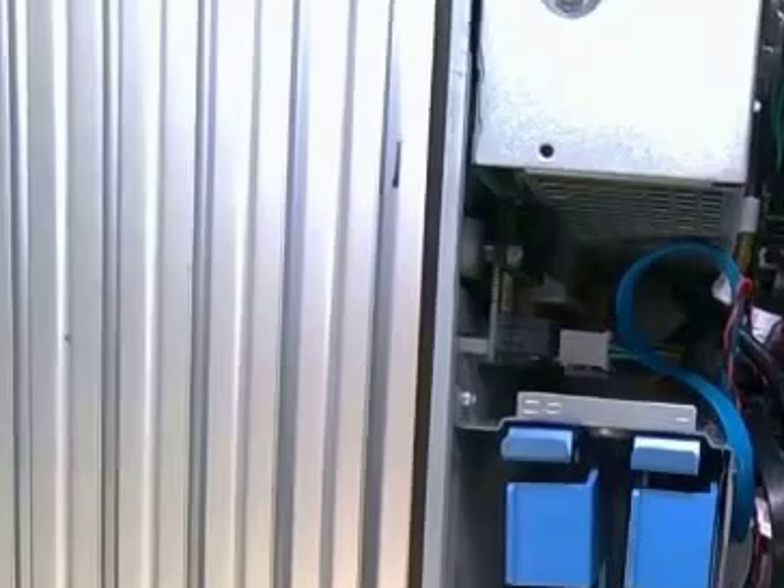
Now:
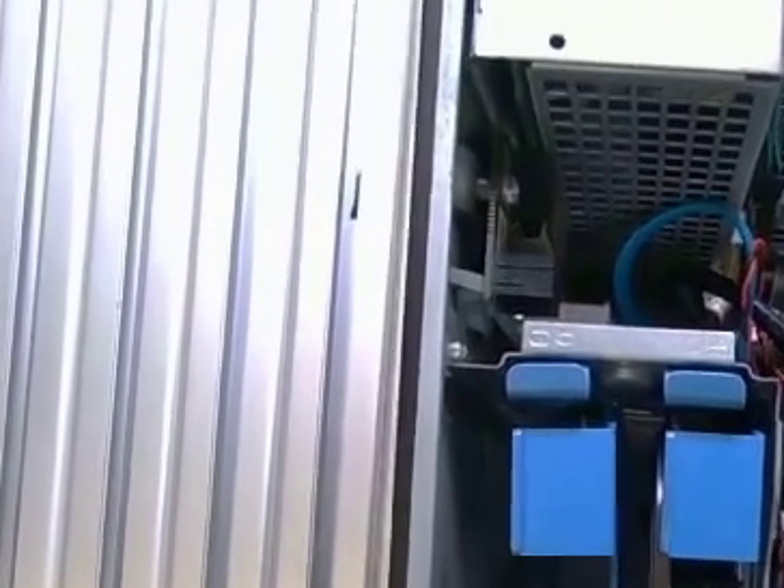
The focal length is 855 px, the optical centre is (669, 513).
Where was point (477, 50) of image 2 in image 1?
[476, 159]
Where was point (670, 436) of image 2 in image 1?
[636, 494]
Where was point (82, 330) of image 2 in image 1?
[158, 294]
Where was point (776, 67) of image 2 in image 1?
[739, 177]
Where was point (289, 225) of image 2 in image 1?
[336, 196]
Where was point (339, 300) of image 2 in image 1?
[382, 270]
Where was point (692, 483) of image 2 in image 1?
[653, 533]
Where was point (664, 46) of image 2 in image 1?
[640, 155]
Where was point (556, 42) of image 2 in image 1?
[546, 150]
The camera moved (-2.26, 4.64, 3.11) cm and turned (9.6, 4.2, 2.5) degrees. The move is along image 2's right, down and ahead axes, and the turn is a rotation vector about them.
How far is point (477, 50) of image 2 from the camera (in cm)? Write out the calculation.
In image 1: (476, 159)
Lens distortion: small
With the camera's turn undone = (476, 159) rotated by (-9.6, -4.2, -2.5) degrees = (409, 322)
Disparity in y = 322 - 50 = 272 px
Pixels from centre = 322 - 513 = -191 px
Depth = (focal length * move down - pixels from centre * move ahead) / disparity = (855 * 4.64 - (-191) * 3.11) / 272 = (3967.2 - (-594.01)) / 272 = 4561.21 / 272 = 16.8 cm
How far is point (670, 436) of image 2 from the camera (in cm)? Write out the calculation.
In image 1: (636, 494)
Lens distortion: small
With the camera's turn undone = (636, 494) rotated by (-9.6, -4.2, -2.5) degrees = (574, 641)
Disparity in y = 641 - 436 = 205 px
Pixels from centre = 641 - 513 = 128 px
Depth = (focal length * move down - pixels from centre * move ahead) / disparity = (855 * 4.64 - 128 * 3.11) / 205 = (3967.2 - 398.08) / 205 = 3569.12 / 205 = 17.4 cm
